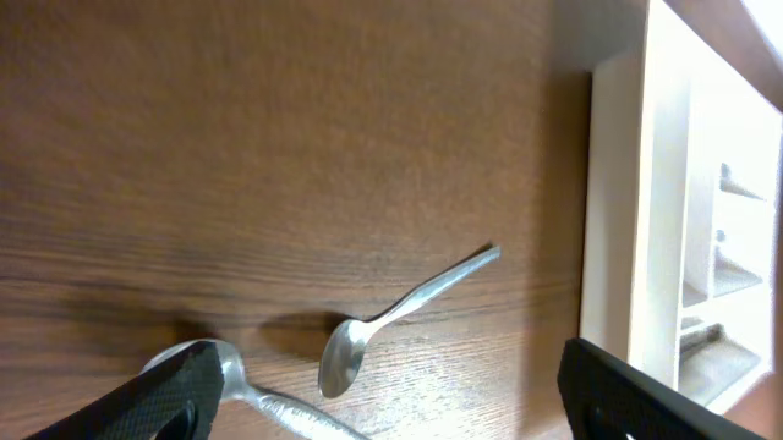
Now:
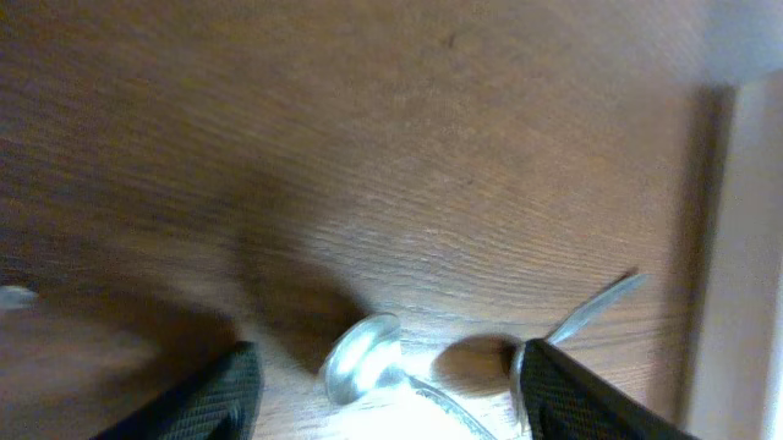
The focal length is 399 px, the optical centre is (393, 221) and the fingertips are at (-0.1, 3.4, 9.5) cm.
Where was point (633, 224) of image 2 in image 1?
[480, 205]
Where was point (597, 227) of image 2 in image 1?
[434, 211]
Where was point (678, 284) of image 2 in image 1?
[554, 255]
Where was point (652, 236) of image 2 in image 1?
[507, 215]
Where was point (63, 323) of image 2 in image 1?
out of view
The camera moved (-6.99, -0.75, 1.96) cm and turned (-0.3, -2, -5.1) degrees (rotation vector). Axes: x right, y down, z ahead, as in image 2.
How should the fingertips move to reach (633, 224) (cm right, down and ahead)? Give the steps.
In image 1: (480, 205)
Lens distortion: small
With the camera's turn undone = (480, 205) rotated by (0.3, 2, 5.1) degrees = (496, 211)
Disparity in x = 496 − 633 = -137 px
Pixels from centre = 496 − 393 = 103 px
Depth = (focal length × move right − pixels from centre × move ahead) / disparity = (399 × (-6.99) − 103 × 1.96) / (-137) = (-2789.01 − 201.88) / (-137) = -2990.89 / (-137) = 21.8 cm
Right of the camera ≈ 13.3 cm
Down from the camera ≈ 0.2 cm
Offset = (right, down, depth) − fingertips = (13.3, 0.2, 21.8) − (-0.1, 3.4, 9.5) = (13.4, -3.2, 12.3) cm
Would closing now pinch that exact spot? no
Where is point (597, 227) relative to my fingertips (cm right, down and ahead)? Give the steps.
In image 1: (434, 211)
Lens distortion: small
With the camera's turn undone = (434, 211) rotated by (0.3, 2, 5.1) degrees = (449, 213)
Disparity in x = 449 − 597 = -148 px
Pixels from centre = 449 − 393 = 56 px
Depth = (focal length × move right − pixels from centre × move ahead) / disparity = (399 × (-6.99) − 56 × 1.96) / (-148) = (-2789.01 − 109.76) / (-148) = -2898.77 / (-148) = 19.6 cm
Right of the camera = (x − centre x) × depth / focal length = (597 − 393) × 19.6 / 399 = 10.0 cm
Down from the camera = (y − centre y) × depth / focal length = (227 − 221) × 19.6 / 399 = 0.3 cm
Offset = (right, down, depth) − fingertips = (10.0, 0.3, 19.6) − (-0.1, 3.4, 9.5) = (10.1, -3.1, 10.1) cm
Would closing now pinch that exact spot? no
